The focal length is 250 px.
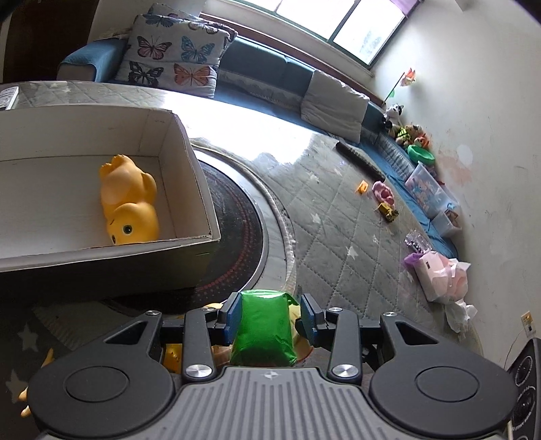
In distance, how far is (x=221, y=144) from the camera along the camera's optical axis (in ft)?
1.240

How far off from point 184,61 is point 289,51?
3.554 ft

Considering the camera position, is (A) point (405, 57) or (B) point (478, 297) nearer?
(B) point (478, 297)

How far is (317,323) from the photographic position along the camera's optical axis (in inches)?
4.13

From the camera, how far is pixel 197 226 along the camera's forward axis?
7.43 inches

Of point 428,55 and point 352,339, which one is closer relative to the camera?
point 352,339

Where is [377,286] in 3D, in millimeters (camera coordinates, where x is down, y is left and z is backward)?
(70, -150, -331)

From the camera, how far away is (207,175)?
1.047 ft

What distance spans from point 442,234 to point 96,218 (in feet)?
6.525

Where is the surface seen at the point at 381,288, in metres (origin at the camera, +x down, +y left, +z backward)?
(0.074, -0.158, -0.333)

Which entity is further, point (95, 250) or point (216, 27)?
point (216, 27)

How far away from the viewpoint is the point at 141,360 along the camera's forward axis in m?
0.060

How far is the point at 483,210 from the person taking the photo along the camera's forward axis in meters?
1.429

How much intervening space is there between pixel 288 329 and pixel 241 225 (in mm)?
166

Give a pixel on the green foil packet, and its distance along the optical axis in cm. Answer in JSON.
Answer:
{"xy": [264, 329], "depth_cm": 14.0}

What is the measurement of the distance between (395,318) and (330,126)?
196.9 centimetres

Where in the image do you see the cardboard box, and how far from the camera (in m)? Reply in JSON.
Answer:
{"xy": [200, 190], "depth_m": 0.190}

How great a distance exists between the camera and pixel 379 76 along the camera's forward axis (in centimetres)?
225.8

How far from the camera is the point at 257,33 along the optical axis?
5.051ft
